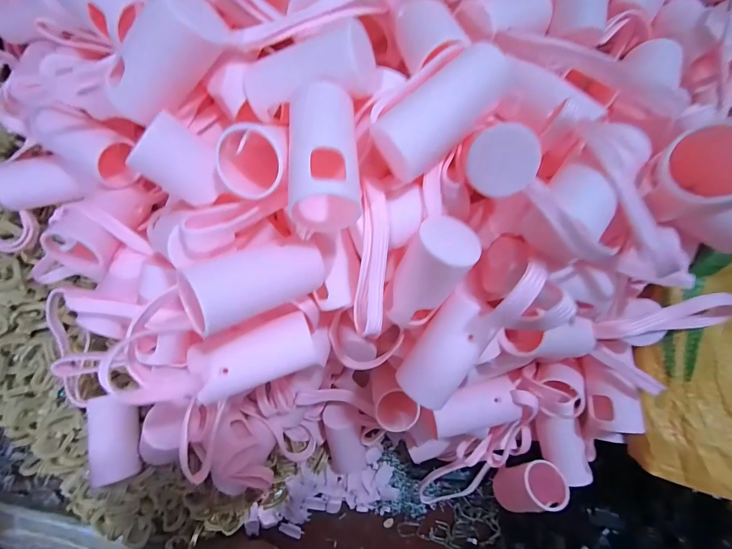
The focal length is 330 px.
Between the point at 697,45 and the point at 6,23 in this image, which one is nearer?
the point at 697,45

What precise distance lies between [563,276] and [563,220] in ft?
0.156

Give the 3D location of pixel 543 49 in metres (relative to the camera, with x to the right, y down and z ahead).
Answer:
(0.094, -0.119, 0.174)

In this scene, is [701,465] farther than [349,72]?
Yes

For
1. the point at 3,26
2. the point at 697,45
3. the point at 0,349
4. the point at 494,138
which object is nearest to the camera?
the point at 494,138

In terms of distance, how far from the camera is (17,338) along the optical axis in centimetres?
26.0

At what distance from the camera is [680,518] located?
0.291 metres

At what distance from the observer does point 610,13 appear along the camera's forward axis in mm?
218

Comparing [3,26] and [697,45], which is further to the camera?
[3,26]

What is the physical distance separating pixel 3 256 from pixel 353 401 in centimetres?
28.6

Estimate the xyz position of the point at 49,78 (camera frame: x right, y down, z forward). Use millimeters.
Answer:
(-187, -116, 195)

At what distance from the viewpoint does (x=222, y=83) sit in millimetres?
170

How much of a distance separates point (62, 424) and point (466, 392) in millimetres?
326

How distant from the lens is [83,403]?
0.242 meters

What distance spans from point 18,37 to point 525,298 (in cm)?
37.3

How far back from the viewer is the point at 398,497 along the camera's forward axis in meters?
0.323

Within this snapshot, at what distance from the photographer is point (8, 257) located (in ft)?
0.806

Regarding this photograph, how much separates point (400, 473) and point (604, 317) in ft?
0.776

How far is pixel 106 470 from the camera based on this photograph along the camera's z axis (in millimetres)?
235

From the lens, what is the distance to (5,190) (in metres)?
0.214

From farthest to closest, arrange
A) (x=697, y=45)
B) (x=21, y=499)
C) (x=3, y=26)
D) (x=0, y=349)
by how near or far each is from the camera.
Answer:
1. (x=21, y=499)
2. (x=0, y=349)
3. (x=3, y=26)
4. (x=697, y=45)

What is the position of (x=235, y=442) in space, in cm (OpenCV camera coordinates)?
(-9.0, 11.6, 22.7)

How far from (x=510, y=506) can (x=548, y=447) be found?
60 mm
